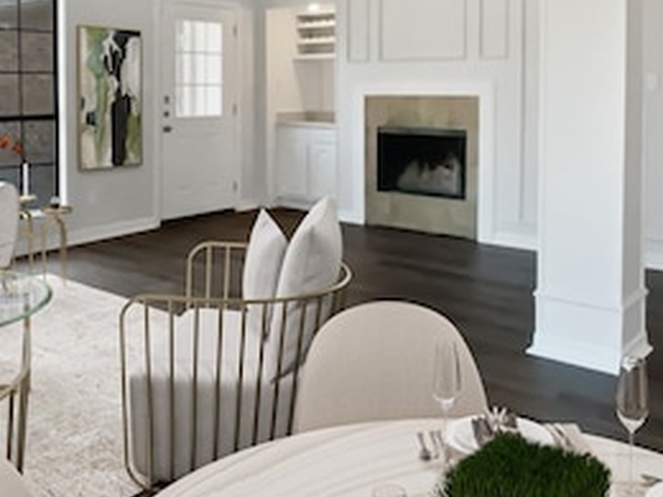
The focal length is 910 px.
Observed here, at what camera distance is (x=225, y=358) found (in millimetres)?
3062

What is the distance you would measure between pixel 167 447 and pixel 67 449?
1.98ft

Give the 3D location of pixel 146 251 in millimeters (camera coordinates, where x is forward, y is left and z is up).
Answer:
(7455, 1517, -27)

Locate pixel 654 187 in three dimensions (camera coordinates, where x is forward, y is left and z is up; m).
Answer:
(6.77, -2.39, 0.45)

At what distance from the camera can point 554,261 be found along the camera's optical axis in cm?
460

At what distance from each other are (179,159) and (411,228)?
233 cm

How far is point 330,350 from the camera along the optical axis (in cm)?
203

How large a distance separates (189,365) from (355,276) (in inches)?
139

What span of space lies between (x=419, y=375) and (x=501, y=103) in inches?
239

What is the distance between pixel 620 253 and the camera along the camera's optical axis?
4365 mm

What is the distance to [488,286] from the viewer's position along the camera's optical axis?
245 inches

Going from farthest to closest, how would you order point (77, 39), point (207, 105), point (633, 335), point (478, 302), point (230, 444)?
point (207, 105) > point (77, 39) > point (478, 302) > point (633, 335) > point (230, 444)

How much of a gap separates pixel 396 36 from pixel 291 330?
5.89m

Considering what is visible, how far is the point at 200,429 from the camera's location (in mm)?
2996

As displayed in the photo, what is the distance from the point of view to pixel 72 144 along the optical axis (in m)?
7.74

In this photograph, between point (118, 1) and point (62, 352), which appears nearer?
point (62, 352)

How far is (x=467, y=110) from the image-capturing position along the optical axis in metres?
8.04

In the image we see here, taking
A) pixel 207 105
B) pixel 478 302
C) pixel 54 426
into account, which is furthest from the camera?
pixel 207 105

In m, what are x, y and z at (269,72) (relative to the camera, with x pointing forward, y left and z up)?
(9.60, 0.66, 1.83)

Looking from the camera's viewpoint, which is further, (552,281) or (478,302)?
(478,302)

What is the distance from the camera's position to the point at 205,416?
2988 mm

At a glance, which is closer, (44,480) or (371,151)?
(44,480)

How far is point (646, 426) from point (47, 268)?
15.2 ft
